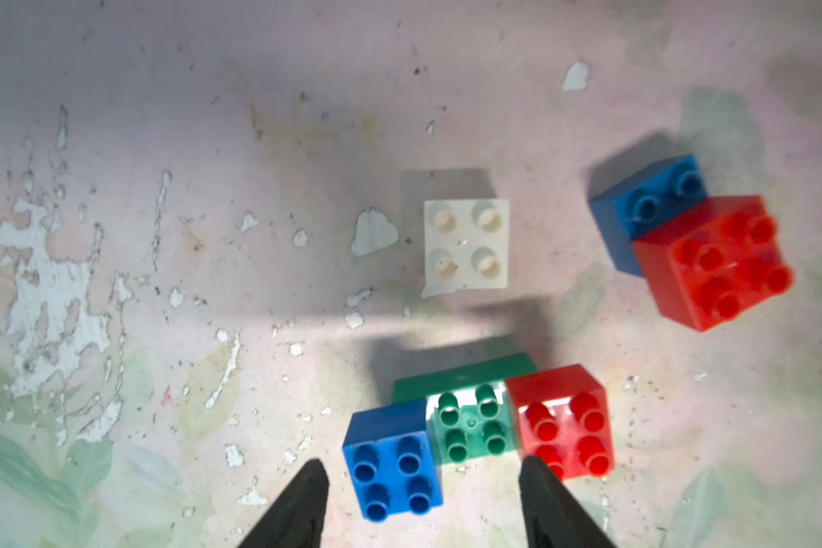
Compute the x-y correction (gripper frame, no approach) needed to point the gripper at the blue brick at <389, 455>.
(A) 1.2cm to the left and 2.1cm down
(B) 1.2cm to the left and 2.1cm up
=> (A)
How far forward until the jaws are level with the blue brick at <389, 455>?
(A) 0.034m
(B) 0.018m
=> (B)
